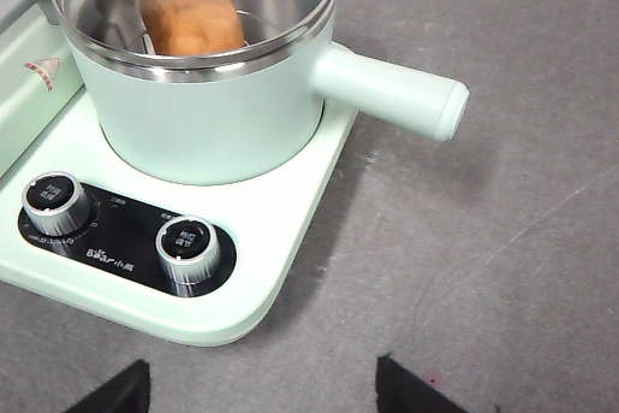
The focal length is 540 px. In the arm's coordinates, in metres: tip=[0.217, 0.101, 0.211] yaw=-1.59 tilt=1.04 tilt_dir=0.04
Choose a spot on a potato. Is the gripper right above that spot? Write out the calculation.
Potato: pixel (191, 13)
Spot straight below the gripper: below the picture
Gap right in the picture ≈ -0.043 m
Gap up in the picture ≈ 0.233 m
Picture right, in the arm's axes = (cos(yaw), sin(yaw)) = (cos(-1.59), sin(-1.59)) = (-0.019, -1.000)
Picture up, in the arm's axes = (-sin(yaw), cos(yaw)) = (1.000, -0.019)
Move = gap right × picture right + gap up × picture up = -0.043 × (-0.019, -1.000) + 0.233 × (1.000, -0.019) = (0.234, 0.039) m
Goal = tip + move = (0.217, 0.101) + (0.234, 0.039) = (0.451, 0.140) m
Length of the move = √(0.234² + 0.039²) = 0.237 m
Lined up (within 0.02 m)? 0.237 ≥ 0.02, so no
